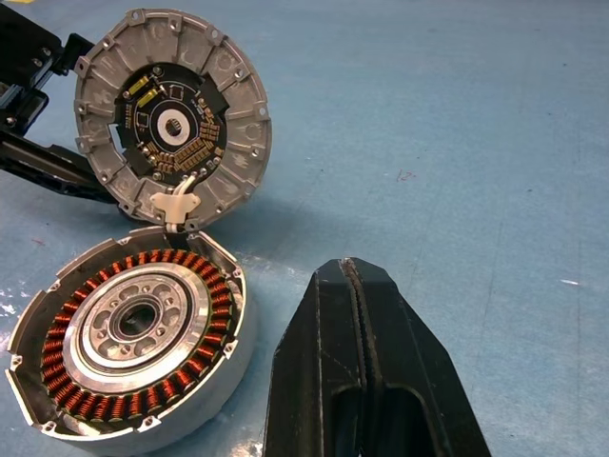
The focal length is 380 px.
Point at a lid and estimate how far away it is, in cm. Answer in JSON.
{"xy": [172, 109], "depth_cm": 17.1}
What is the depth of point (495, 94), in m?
0.27
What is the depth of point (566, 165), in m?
0.22
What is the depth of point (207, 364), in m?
0.14
